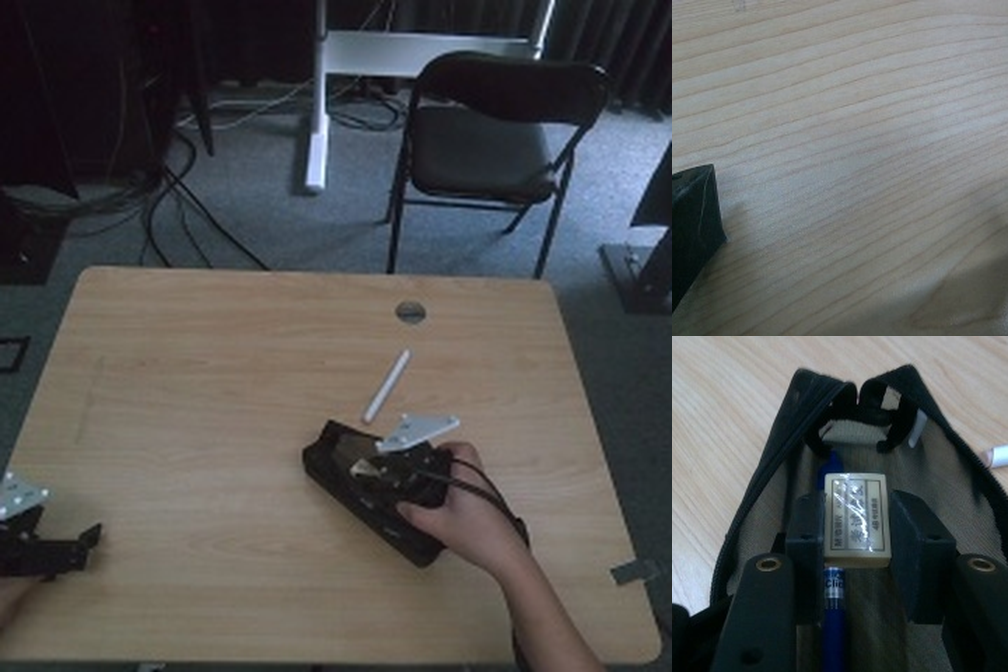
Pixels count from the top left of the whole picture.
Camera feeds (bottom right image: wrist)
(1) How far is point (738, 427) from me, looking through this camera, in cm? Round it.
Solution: Depth: 21 cm.
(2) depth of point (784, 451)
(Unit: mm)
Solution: Roughly 107 mm.
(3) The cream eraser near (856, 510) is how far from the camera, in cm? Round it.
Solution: 10 cm or so.
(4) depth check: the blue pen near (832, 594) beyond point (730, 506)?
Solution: no
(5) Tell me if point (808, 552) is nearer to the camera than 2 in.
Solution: no
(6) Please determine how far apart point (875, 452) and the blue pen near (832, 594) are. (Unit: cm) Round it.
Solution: About 10 cm.
